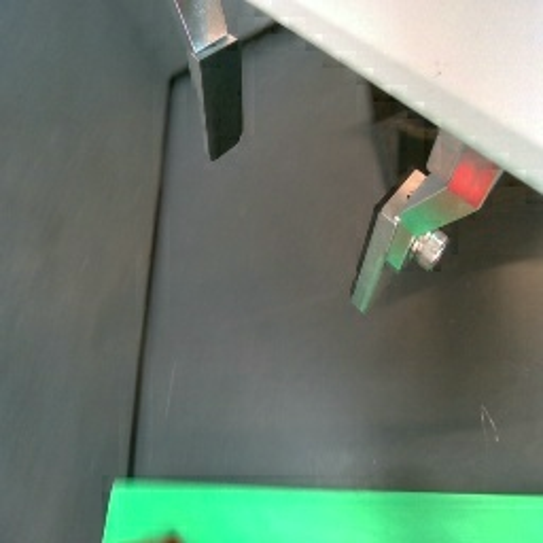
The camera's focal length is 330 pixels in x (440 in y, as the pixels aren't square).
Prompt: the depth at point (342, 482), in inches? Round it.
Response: roughly 8 inches

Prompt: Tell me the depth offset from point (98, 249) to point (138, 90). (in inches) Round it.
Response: roughly 3 inches

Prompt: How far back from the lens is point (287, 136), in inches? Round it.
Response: roughly 12 inches

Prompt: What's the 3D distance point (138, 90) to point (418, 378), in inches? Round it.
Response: roughly 13 inches

